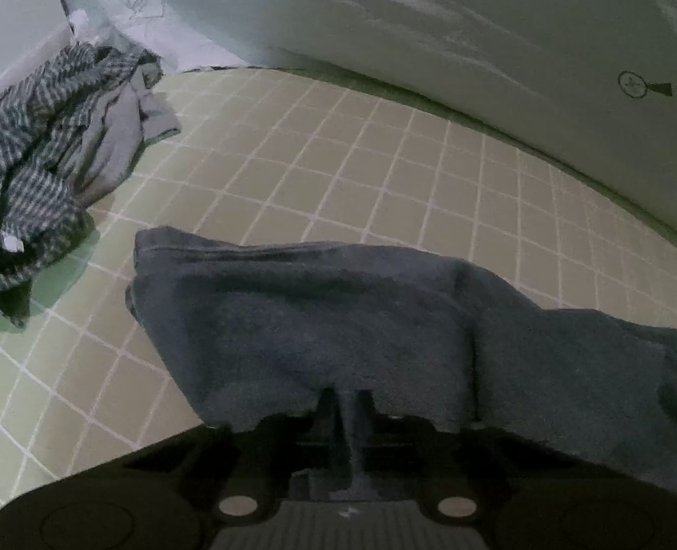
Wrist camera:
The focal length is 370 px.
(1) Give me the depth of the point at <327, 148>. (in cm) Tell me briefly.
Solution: 29.7 cm.
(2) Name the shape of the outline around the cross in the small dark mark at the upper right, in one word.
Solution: Circle
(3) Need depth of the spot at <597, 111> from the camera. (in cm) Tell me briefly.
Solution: Close to 23.2 cm.
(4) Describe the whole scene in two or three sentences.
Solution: A dark grey-blue garment lies across a beige surface patterned with pale crossing lines, with a black gripper in front of it at the bottom of the view. A crumpled heap of clothes, including a dark and white checked one, sits at the left. A plain greyish-green surface with a small dark mark rises along the top right.
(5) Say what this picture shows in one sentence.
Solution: A robot gripper is holding or hovering over a dark grey-blue piece of clothing on a beige surface with a pale grid pattern, with more clothes piled at the left.
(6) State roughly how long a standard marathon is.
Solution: About 42 kilometres
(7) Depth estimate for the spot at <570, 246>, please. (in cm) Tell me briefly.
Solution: The camera is 25.7 cm from the spot at <570, 246>.
